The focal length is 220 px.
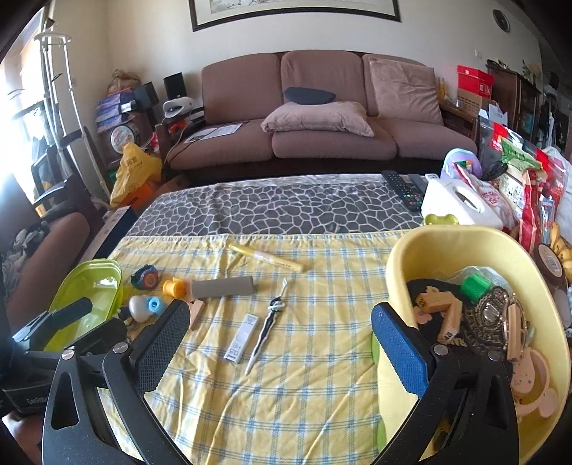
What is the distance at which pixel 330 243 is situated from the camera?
15.74 inches

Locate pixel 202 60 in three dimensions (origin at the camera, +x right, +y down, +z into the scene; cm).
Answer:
(-62.3, -141.6, 126.3)

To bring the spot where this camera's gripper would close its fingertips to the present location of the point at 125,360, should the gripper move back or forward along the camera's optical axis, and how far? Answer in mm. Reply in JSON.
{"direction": "back", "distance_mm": 72}

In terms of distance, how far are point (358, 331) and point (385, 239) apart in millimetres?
202

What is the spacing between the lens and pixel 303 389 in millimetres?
220

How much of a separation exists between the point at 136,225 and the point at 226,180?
0.680 metres

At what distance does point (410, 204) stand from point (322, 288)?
0.304 meters

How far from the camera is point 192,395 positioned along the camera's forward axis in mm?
213

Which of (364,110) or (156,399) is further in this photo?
(364,110)

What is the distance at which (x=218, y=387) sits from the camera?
226mm

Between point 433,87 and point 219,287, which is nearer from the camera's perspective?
point 219,287

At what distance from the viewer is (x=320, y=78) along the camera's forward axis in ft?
4.016

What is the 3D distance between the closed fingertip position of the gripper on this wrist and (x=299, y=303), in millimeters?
198

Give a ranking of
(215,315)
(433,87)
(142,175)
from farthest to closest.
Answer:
(433,87) → (142,175) → (215,315)

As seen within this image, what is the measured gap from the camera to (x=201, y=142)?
105.3cm

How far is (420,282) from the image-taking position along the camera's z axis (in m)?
0.189

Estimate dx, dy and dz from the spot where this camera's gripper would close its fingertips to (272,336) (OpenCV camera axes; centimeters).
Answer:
(-1.2, 9.9, 15.0)

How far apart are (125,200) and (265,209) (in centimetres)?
95.8

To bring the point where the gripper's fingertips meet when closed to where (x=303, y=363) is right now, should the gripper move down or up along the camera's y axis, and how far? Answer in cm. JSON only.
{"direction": "down", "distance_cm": 12.2}

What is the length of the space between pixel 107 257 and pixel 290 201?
2.674 ft

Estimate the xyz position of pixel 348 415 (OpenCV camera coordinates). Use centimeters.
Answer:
(7.9, 20.5, 18.4)

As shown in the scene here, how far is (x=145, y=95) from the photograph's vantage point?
1.213m

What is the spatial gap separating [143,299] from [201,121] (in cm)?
147.6

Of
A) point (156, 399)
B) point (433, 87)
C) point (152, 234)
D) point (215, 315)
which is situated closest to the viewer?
point (156, 399)

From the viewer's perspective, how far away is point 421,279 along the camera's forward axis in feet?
0.635

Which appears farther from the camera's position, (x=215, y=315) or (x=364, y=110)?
(x=364, y=110)

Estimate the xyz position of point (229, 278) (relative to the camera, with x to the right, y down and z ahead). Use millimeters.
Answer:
(-78, 63, 329)
